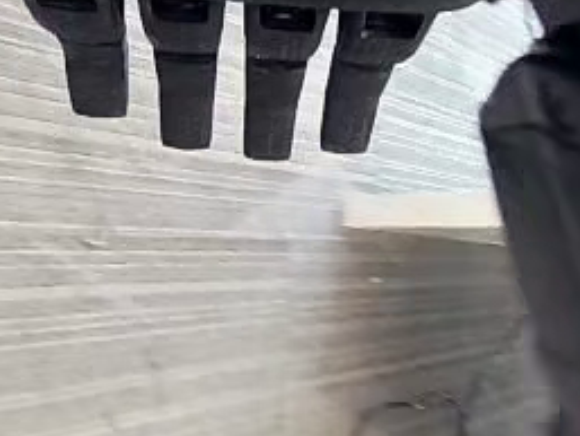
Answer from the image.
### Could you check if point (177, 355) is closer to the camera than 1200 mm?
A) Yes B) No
A) Yes

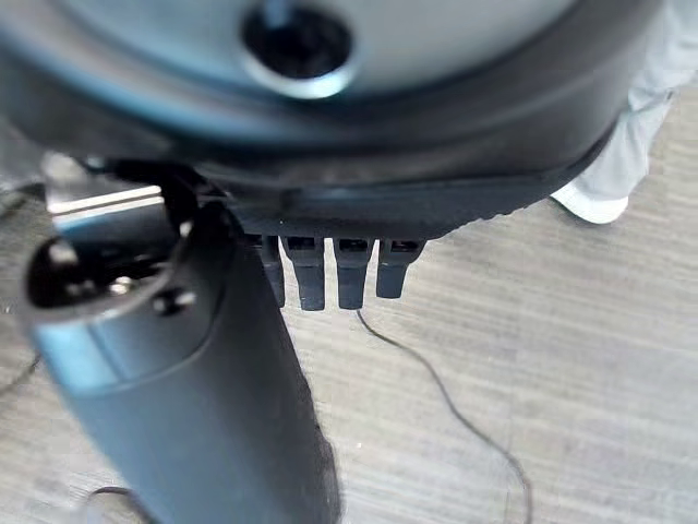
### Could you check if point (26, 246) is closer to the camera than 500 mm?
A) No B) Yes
A) No

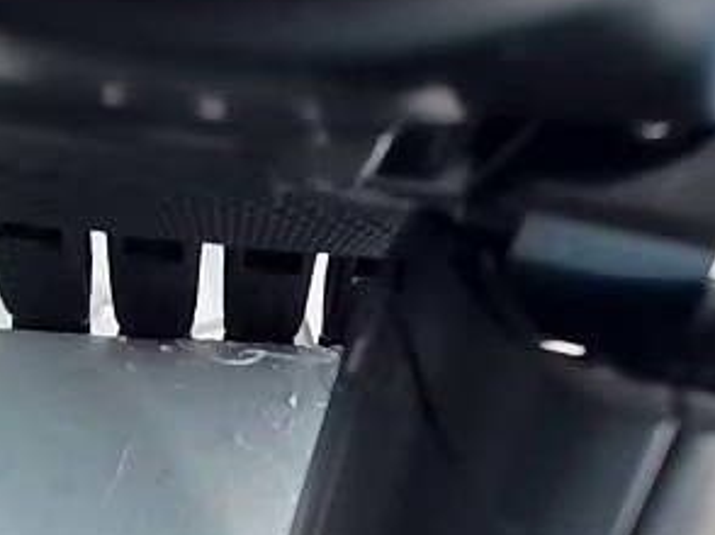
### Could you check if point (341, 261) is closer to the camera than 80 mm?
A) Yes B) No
B) No

